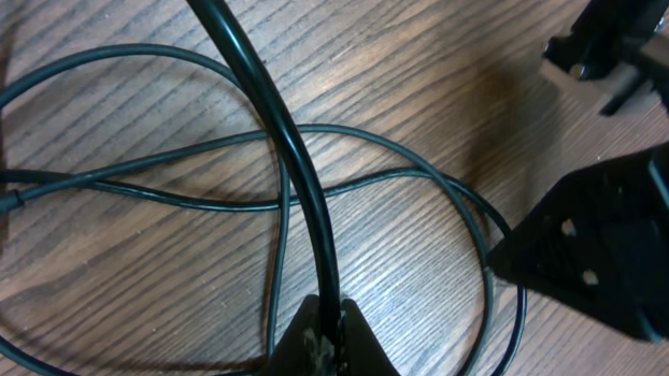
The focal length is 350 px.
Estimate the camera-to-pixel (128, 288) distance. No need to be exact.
15 centimetres.
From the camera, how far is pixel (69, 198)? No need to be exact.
14 centimetres.
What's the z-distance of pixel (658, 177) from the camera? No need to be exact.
11 centimetres.
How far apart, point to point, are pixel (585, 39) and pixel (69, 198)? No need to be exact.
22 centimetres.
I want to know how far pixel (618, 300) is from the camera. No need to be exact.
13 centimetres.
